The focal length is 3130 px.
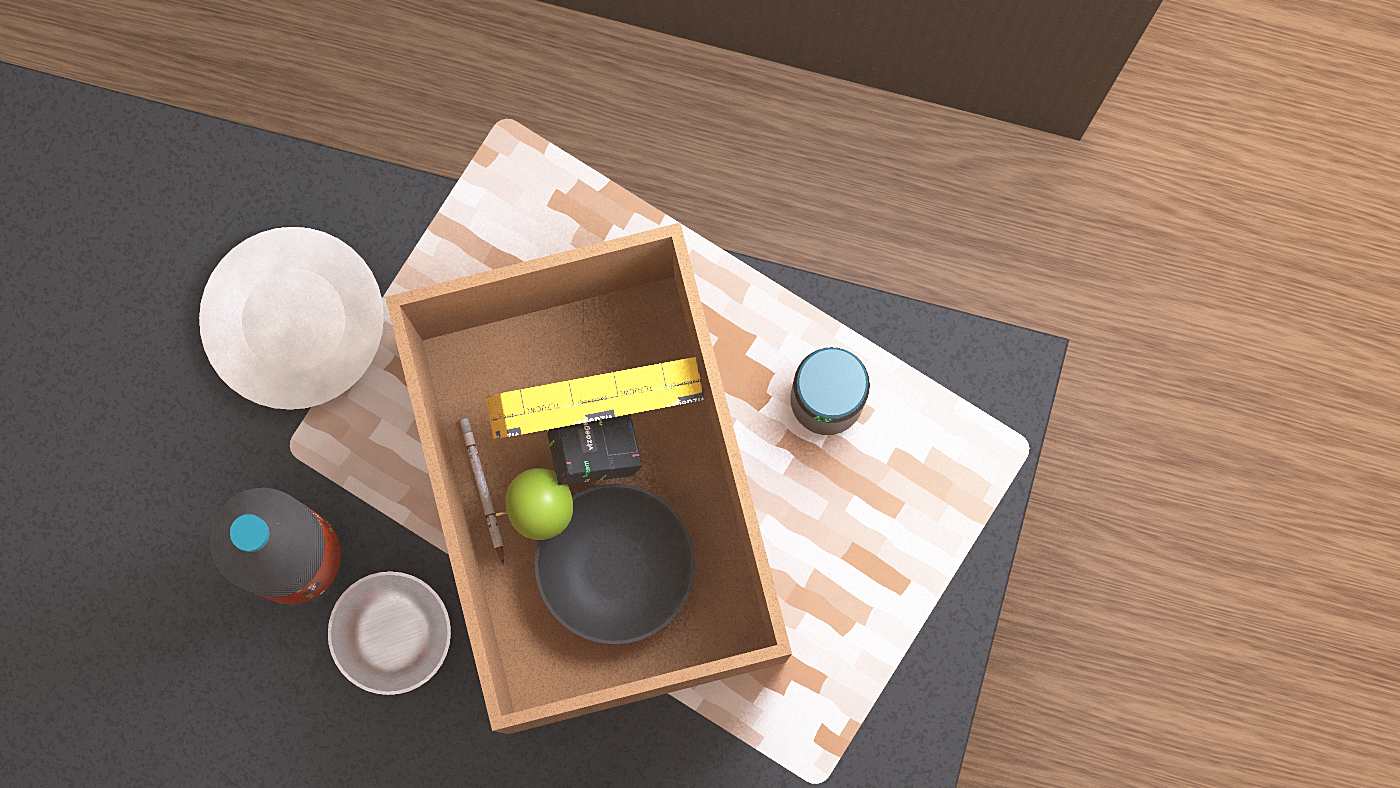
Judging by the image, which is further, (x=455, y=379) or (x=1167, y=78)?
(x=1167, y=78)

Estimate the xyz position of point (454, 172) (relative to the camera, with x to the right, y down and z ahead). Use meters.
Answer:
(-0.284, -0.256, 3.619)

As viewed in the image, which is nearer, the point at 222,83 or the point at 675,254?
the point at 675,254

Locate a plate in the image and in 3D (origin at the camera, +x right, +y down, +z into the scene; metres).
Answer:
(291, 318), at (-0.377, -0.070, 2.885)

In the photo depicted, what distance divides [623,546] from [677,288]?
0.799 ft

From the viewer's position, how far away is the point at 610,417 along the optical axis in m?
2.689

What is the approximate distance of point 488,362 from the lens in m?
2.881

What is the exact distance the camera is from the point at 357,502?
9.412 feet

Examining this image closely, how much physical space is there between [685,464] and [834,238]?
0.797m

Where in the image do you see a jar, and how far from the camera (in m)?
[829, 390], 2.753 m

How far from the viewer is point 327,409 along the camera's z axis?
287.9cm

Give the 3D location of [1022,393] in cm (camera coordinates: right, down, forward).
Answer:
(29.7, 0.0, 288.0)

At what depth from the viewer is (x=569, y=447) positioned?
2754 millimetres

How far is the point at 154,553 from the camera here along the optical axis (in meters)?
2.863

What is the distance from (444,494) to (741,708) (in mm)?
379

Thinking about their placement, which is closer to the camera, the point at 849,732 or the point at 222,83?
the point at 849,732

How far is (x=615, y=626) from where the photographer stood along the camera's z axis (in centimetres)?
283.6

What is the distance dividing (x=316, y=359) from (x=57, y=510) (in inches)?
10.79

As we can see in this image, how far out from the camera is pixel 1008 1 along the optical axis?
3.110 metres
